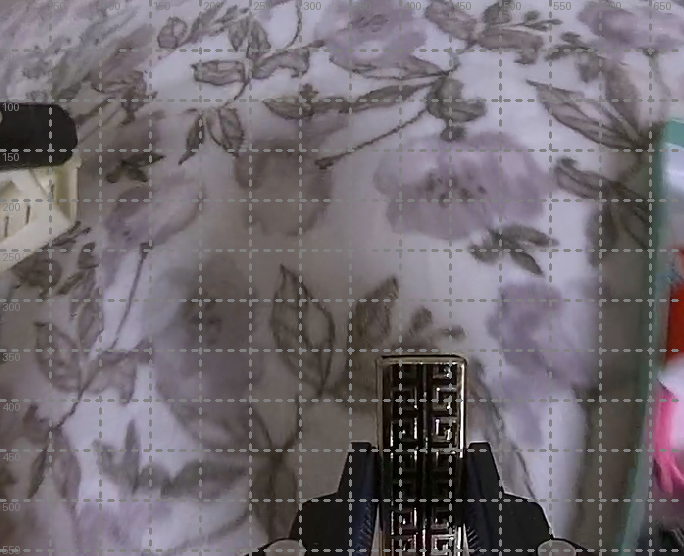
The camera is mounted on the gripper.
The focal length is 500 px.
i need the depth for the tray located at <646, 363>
The range from the camera to the tray located at <646, 363> is 0.144 meters.
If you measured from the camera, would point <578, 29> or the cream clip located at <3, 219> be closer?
The nearer to the camera, of point <578, 29> and the cream clip located at <3, 219>, is the cream clip located at <3, 219>.
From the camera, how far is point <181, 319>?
From where the picture was taken, point <181, 319> is about 0.224 meters away.
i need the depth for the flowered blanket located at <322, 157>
The flowered blanket located at <322, 157> appears at a camera distance of 0.240 meters.
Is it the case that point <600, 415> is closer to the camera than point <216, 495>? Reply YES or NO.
YES
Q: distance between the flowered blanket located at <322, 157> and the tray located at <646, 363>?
The vector from the flowered blanket located at <322, 157> to the tray located at <646, 363> has a length of 0.170 meters.
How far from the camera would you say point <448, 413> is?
Point <448, 413> lies at roughly 0.112 meters from the camera.
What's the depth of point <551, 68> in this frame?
Looking through the camera, point <551, 68> is about 0.229 meters away.
